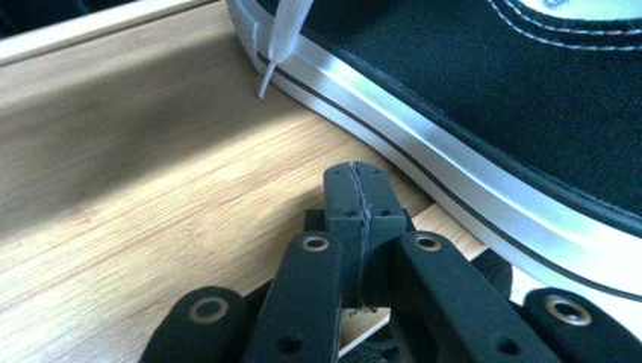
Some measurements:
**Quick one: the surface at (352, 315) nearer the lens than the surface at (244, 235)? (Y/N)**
Y

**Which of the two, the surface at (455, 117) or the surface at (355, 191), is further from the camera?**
the surface at (455, 117)

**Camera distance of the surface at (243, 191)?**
4.8 inches

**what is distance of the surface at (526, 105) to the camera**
3.9 inches

